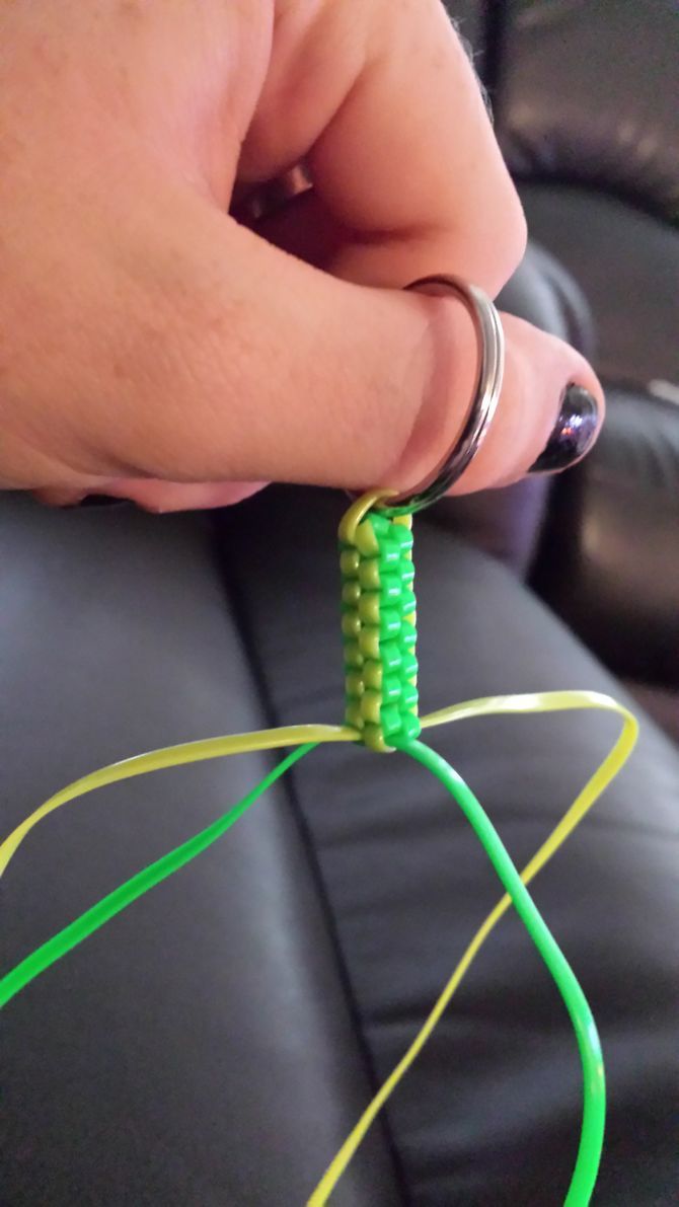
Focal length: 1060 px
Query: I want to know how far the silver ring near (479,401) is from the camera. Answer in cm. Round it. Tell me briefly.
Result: In camera coordinates, the silver ring near (479,401) has a depth of 13 centimetres.
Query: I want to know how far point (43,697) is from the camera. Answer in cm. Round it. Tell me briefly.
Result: In camera coordinates, point (43,697) has a depth of 19 centimetres.
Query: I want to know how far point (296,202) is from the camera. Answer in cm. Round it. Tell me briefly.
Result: In camera coordinates, point (296,202) has a depth of 19 centimetres.
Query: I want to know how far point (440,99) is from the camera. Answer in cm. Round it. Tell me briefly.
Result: In camera coordinates, point (440,99) has a depth of 15 centimetres.
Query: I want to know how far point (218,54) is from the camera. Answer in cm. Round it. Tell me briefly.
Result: In camera coordinates, point (218,54) has a depth of 12 centimetres.
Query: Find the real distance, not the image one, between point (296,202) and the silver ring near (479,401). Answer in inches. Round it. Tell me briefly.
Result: A string stretched from point (296,202) to the silver ring near (479,401) would measure 3 inches.
